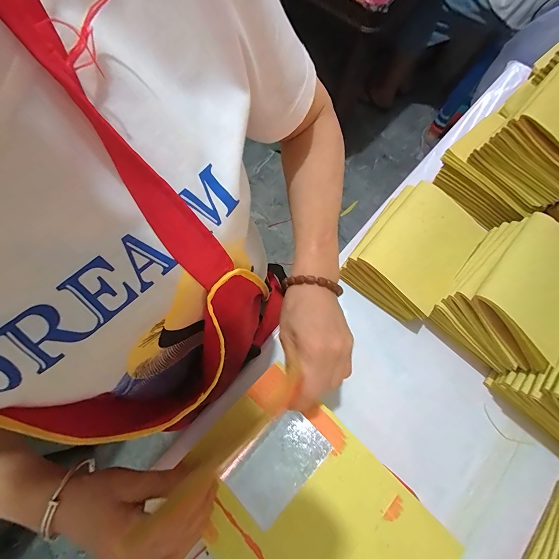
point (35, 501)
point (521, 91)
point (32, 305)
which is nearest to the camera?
point (32, 305)

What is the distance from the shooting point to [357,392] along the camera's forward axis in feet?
1.448

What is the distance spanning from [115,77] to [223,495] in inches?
12.55

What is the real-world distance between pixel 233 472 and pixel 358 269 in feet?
0.892

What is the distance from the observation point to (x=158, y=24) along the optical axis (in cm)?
15.2

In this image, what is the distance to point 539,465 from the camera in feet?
1.230

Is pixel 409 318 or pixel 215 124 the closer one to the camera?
pixel 215 124

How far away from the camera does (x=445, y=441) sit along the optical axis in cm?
39.3

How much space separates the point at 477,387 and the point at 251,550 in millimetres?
334

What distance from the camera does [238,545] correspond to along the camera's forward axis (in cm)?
26.2

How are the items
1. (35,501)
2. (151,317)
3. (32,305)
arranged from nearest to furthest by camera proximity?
(32,305), (151,317), (35,501)

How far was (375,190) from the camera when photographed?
5.128 ft

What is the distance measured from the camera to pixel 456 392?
0.405 meters

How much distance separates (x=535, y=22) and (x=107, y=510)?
167.2 cm

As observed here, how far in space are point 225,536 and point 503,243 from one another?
485 millimetres

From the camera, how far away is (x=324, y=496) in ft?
0.907

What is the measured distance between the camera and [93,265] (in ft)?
0.515

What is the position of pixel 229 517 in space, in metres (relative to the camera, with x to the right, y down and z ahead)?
(-0.045, 0.211, 0.269)

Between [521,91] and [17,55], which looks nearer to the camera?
[17,55]

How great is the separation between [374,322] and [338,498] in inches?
9.07

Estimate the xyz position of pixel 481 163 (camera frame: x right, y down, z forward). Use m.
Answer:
(0.287, -0.164, 0.432)

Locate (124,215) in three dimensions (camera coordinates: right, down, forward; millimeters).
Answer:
(-81, -34, 159)

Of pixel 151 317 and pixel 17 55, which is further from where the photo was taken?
pixel 151 317
